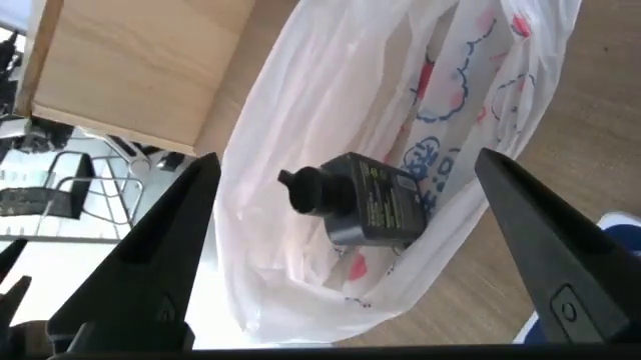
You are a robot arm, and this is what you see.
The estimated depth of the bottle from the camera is 22 centimetres.
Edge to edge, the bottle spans 6 centimetres.
